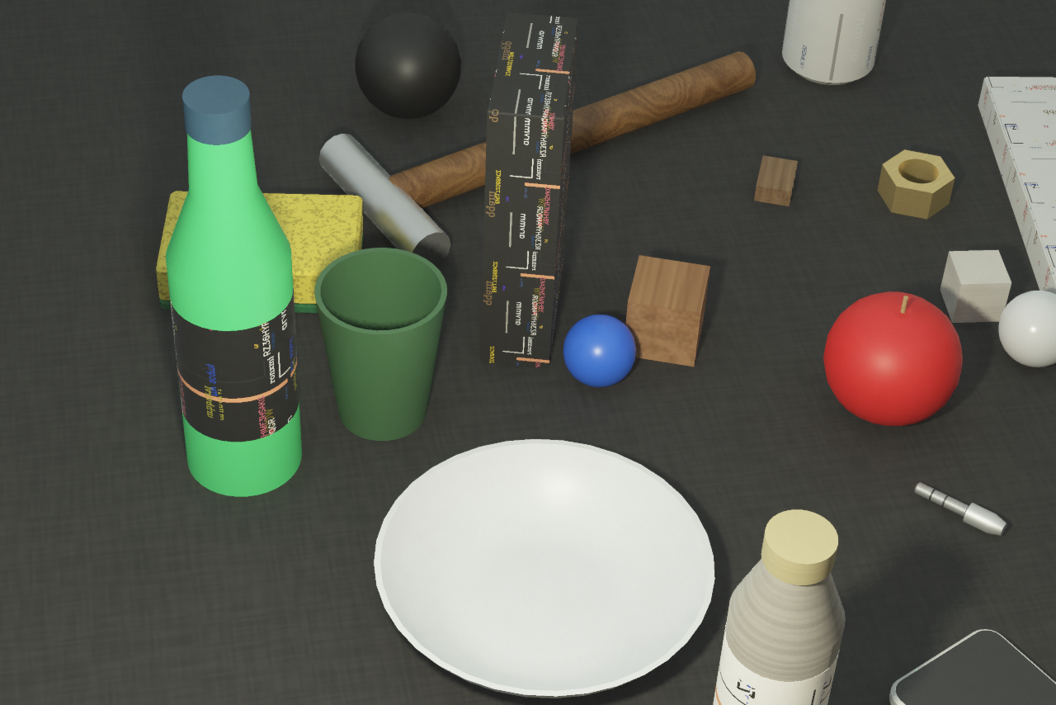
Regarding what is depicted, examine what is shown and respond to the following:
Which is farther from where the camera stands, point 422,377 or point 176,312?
point 422,377

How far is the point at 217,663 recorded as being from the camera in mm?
970

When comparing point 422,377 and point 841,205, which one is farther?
point 841,205

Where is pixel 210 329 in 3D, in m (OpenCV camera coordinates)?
(-0.152, -0.011, 0.973)

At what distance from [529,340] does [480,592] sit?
170mm

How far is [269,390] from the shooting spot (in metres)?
1.008

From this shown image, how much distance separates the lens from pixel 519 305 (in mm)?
1100

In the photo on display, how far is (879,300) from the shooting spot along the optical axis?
1083mm

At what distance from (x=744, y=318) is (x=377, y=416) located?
0.763 feet

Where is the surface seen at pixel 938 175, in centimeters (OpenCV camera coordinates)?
(25.1, -10.8, 124.2)

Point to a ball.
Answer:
(407, 65)

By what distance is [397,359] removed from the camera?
1035mm

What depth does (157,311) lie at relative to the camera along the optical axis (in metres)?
1.153

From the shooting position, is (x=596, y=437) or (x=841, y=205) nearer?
(x=596, y=437)

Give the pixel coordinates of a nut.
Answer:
[916,184]

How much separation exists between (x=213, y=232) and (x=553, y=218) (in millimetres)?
195

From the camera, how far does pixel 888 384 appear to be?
1063 mm

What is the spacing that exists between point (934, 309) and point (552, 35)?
0.249 meters

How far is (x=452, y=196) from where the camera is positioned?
1.231 m
